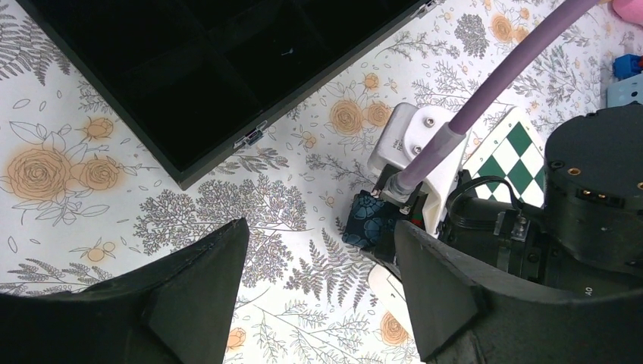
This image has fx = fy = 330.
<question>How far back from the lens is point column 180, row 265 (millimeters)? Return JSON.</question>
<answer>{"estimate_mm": 89}</answer>
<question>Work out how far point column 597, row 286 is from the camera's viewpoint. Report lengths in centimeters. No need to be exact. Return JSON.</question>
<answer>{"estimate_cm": 17}</answer>
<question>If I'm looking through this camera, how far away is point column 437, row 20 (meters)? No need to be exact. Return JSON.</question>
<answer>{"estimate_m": 0.42}</answer>
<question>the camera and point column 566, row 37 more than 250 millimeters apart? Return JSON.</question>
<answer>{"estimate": true}</answer>
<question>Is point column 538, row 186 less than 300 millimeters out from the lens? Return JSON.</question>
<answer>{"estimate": false}</answer>
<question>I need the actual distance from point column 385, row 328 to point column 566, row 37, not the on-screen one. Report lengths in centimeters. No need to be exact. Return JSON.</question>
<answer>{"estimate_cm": 52}</answer>
